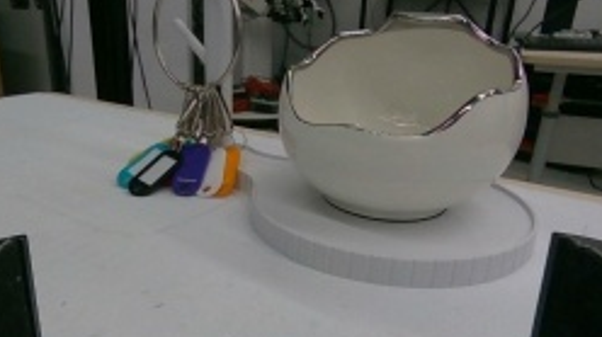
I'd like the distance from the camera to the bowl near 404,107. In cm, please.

about 32.9 centimeters

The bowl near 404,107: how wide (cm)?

about 12.2 centimeters

